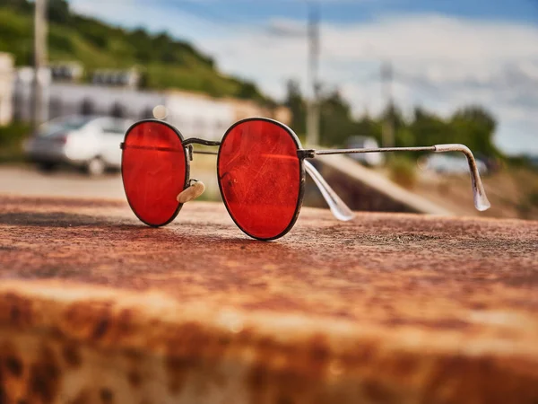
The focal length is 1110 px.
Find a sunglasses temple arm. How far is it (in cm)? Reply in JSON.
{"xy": [451, 147], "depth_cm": 48.0}
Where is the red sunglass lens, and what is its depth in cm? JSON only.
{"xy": [260, 178], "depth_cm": 43.8}
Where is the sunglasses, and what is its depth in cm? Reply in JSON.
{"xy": [241, 174], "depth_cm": 44.4}
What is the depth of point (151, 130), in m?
0.50
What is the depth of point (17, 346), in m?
0.29
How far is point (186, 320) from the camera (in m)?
0.28
